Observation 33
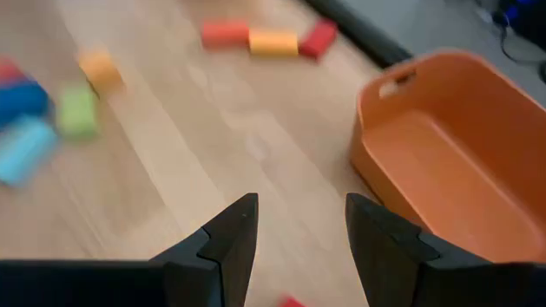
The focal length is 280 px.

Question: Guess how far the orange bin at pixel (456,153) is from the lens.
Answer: 29.5 cm

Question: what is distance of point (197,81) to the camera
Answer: 33.3 cm

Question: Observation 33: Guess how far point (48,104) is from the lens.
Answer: 29.5 cm

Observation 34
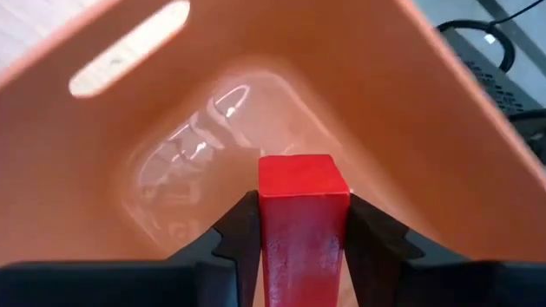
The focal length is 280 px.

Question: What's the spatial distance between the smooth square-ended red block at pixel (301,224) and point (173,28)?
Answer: 12.9 cm

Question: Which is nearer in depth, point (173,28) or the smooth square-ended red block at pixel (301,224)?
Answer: the smooth square-ended red block at pixel (301,224)

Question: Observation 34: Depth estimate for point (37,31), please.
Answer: 14.5 cm

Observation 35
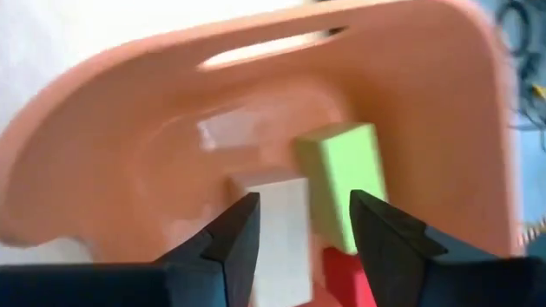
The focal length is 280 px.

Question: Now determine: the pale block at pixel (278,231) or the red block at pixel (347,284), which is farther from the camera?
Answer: the red block

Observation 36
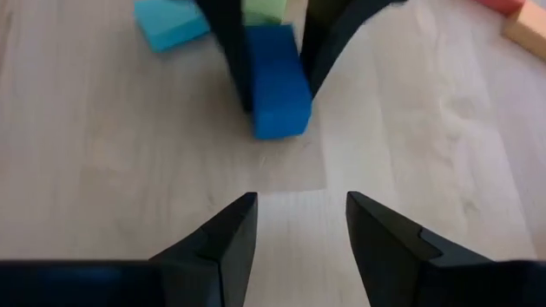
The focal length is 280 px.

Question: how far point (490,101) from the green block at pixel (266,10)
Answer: 18.3 cm

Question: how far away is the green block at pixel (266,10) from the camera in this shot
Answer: 18.7 cm

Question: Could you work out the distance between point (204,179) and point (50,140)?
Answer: 8.7 cm

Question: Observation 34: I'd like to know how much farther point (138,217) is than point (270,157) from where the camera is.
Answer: 3.5 cm

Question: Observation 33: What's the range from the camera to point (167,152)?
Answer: 28.3 cm

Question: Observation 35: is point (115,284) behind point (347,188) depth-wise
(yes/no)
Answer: no

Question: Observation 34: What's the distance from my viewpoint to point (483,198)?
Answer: 13.2 cm

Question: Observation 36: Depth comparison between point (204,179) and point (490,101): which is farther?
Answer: point (490,101)

